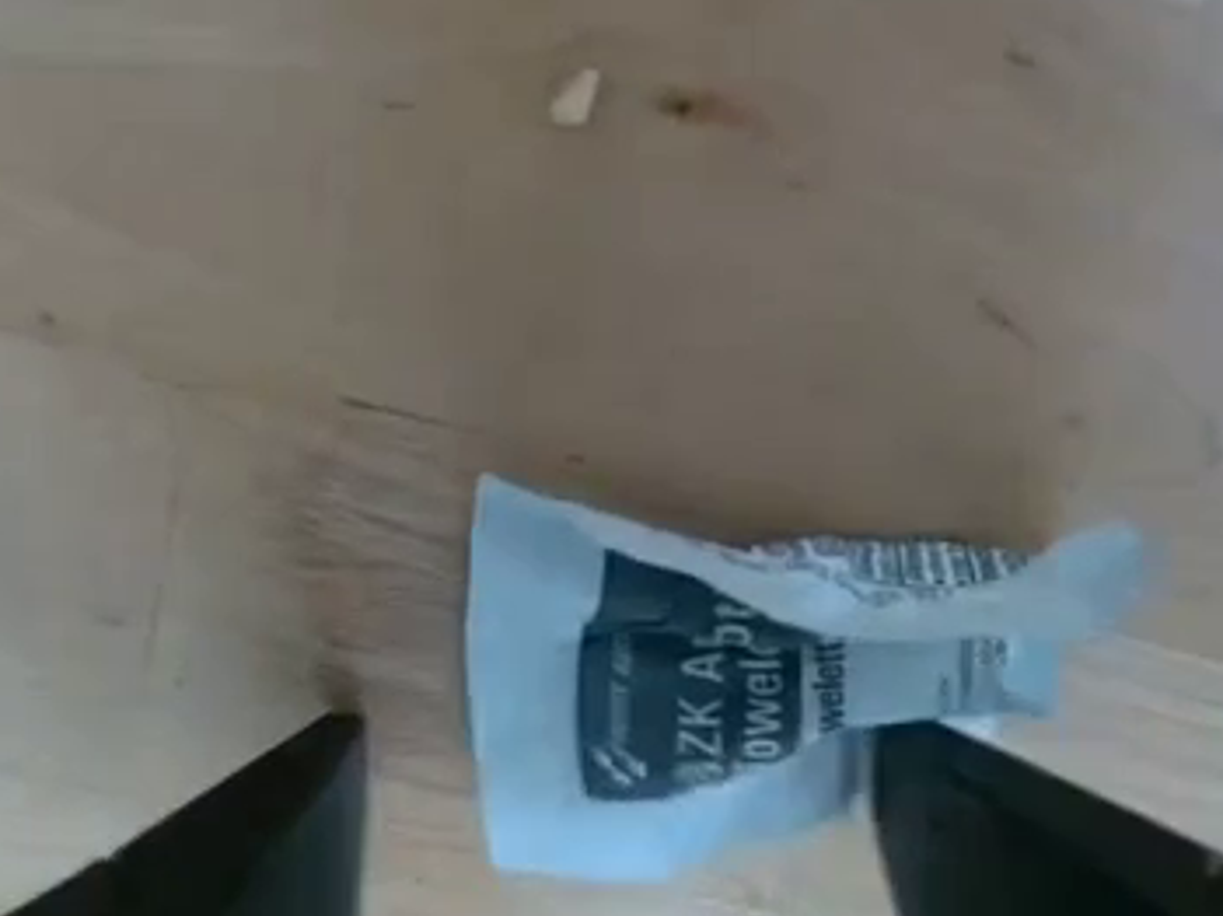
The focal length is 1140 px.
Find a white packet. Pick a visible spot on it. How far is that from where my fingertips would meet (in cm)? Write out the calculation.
Where the fingertips would meet: at (613, 751), depth ≈ 11.0 cm
White packet: at (690, 666), depth ≈ 9.3 cm
Forward = object depth − fingertip depth = 9.3 − 11.0 = -1.7 cm
Right of the fingertips ≈ 0.5 cm
Down from the fingertips ≈ -1.0 cm
Total distance = √(forward² + right² + down²) = √((-1.7)² + 0.5² + (-1.0)²) = 2.0 cm
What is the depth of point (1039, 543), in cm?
9.7
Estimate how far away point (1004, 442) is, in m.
0.09
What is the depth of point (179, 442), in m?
0.09
